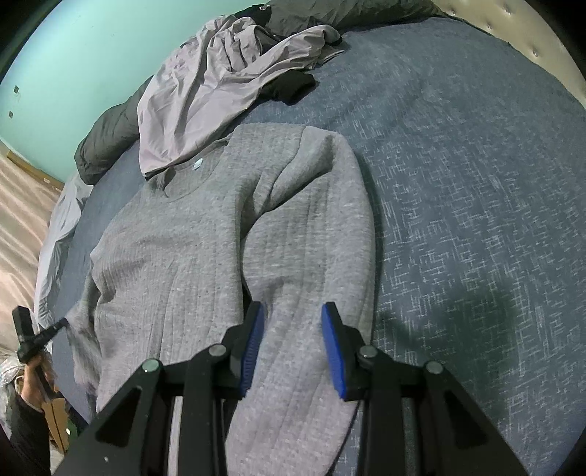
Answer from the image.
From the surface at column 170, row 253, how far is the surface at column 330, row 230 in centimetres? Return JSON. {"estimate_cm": 24.6}
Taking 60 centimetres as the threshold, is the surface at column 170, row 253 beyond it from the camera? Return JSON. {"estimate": false}
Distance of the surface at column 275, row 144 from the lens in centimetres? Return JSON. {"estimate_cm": 27.0}
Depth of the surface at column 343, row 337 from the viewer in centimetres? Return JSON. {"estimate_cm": 9.3}
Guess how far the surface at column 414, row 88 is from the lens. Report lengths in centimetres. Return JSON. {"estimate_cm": 24.8}
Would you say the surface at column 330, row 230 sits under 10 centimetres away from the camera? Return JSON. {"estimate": false}
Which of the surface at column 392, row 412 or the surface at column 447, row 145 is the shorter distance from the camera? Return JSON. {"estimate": "surface at column 392, row 412"}
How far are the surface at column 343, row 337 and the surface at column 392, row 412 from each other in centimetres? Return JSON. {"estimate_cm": 4.5}
